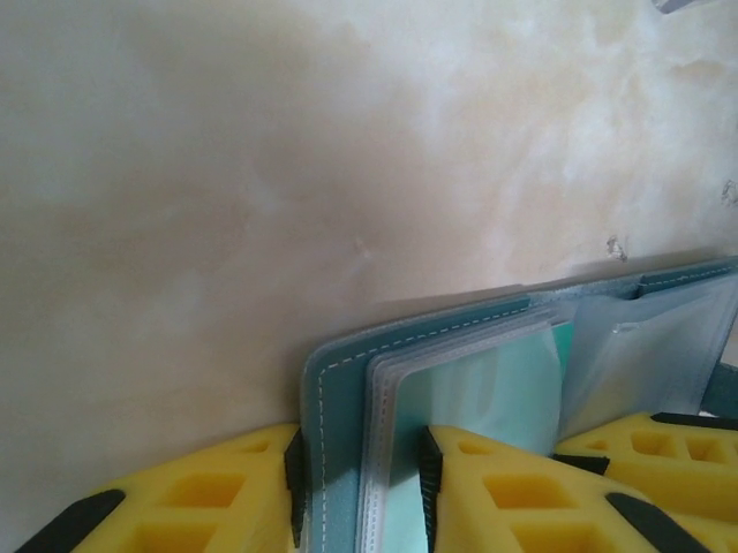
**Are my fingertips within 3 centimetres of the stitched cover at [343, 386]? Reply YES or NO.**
YES

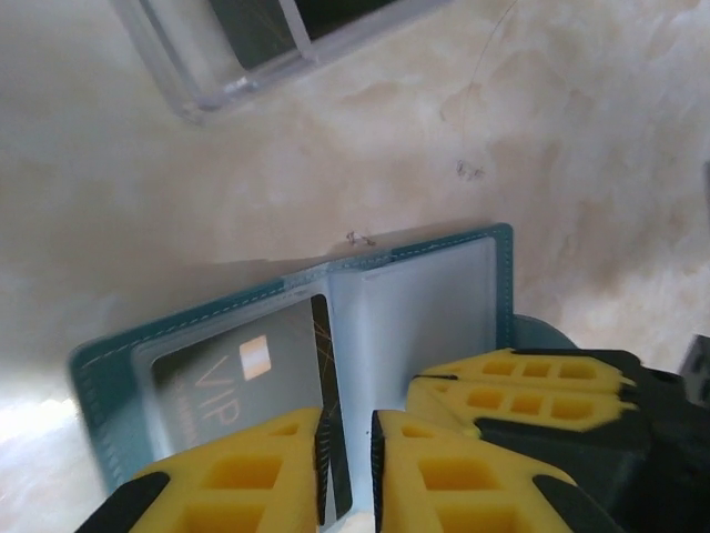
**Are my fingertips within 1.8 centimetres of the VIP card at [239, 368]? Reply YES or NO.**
NO

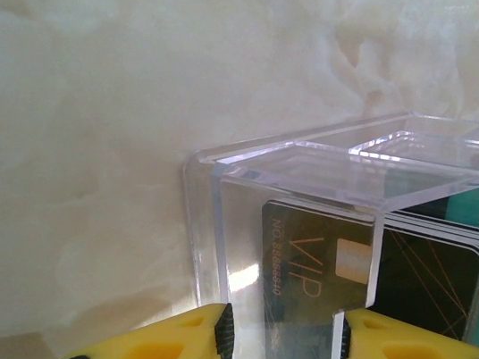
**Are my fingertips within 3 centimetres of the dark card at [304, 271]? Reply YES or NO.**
YES

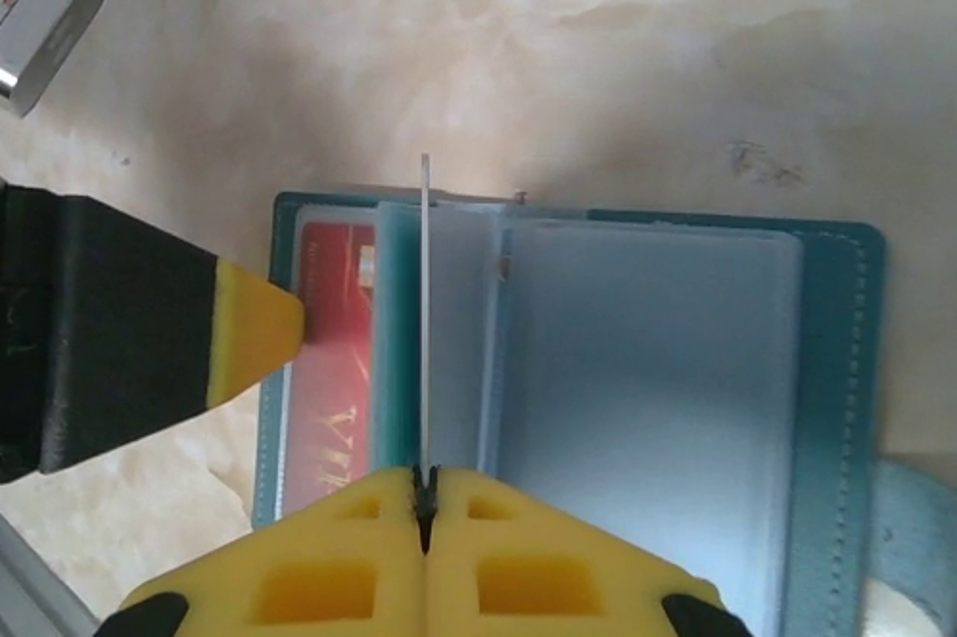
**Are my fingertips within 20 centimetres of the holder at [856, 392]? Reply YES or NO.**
YES

